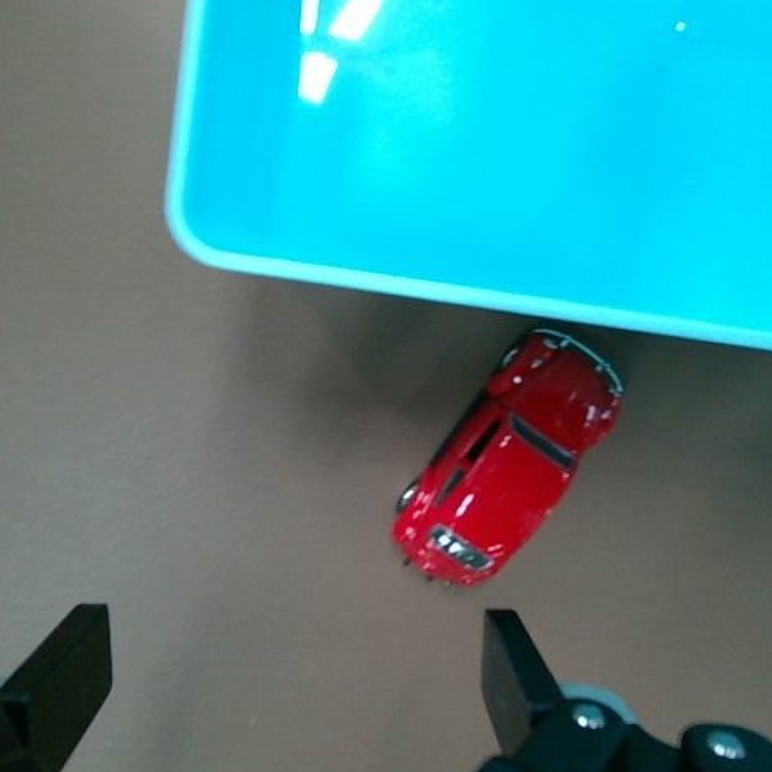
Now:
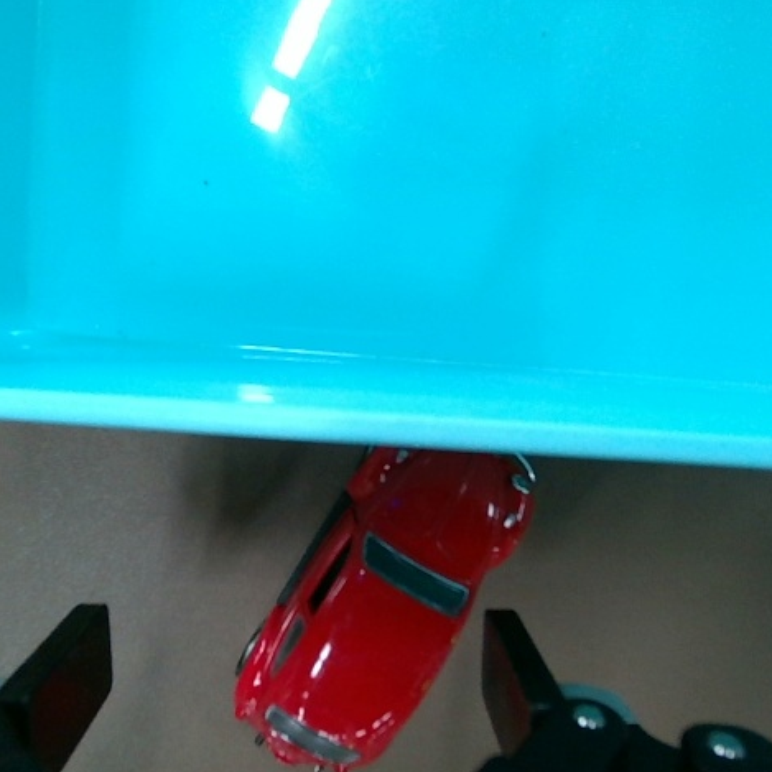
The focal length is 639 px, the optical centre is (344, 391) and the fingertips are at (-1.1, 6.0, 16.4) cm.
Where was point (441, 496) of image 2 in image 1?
[561, 393]
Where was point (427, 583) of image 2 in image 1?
[550, 448]
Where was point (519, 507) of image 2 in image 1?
[611, 407]
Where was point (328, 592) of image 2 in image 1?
[483, 449]
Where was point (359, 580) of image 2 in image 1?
[506, 442]
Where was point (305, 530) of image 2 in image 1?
[447, 420]
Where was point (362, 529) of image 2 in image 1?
[507, 409]
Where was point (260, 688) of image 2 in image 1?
[425, 515]
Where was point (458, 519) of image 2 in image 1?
[572, 409]
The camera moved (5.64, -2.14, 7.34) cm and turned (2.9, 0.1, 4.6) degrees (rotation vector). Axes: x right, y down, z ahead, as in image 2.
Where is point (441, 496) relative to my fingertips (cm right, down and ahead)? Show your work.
In image 1: (561, 393)
Lens distortion: small
With the camera's turn undone = (561, 393) rotated by (-2.9, -0.1, -4.6) degrees = (561, 408)
Disparity in x = 561 - 441 = 120 px
Pixels from centre = 561 - 344 = 217 px
Depth = (focal length * move right - pixels from centre * move ahead) / disparity = (639 * 5.64 - 217 * 7.34) / 120 = (3603.96 - 1592.78) / 120 = 2011.18 / 120 = 16.8 cm
Right of the camera = (x - centre x) * depth / focal length = (441 - 344) * 16.8 / 639 = 2.6 cm
Down from the camera = (y - centre y) * depth / focal length = (496 - 391) * 16.8 / 639 = 2.8 cm
Offset = (right, down, depth) - fingertips = (2.6, 2.8, 16.8) - (-1.1, 6.0, 16.4) = (3.7, -3.2, 0.4) cm
If I closed now, would that point be between the fingertips? no
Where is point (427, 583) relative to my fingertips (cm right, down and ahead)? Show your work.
In image 1: (550, 448)
Lens distortion: small
With the camera's turn undone = (550, 448) rotated by (-2.9, -0.1, -4.6) degrees = (555, 464)
Disparity in x = 555 - 427 = 128 px
Pixels from centre = 555 - 344 = 211 px
Depth = (focal length * move right - pixels from centre * move ahead) / disparity = (639 * 5.64 - 211 * 7.34) / 128 = (3603.96 - 1548.74) / 128 = 2055.22 / 128 = 16.1 cm
Right of the camera = (x - centre x) * depth / focal length = (427 - 344) * 16.1 / 639 = 2.1 cm
Down from the camera = (y - centre y) * depth / focal length = (583 - 391) * 16.1 / 639 = 4.8 cm
Offset = (right, down, depth) - fingertips = (2.1, 4.8, 16.1) - (-1.1, 6.0, 16.4) = (3.2, -1.2, -0.3) cm
If I closed now, would that point be between the fingertips? maybe
